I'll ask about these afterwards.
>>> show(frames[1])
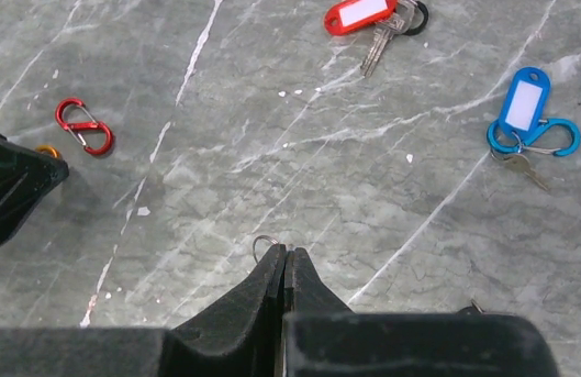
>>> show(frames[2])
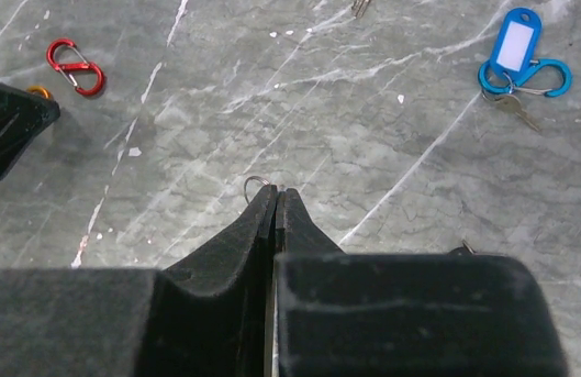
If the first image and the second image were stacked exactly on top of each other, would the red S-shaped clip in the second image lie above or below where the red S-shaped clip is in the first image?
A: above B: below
A
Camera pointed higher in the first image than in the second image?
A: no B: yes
B
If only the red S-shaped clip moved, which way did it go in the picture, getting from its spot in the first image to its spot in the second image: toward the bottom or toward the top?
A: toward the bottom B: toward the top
B
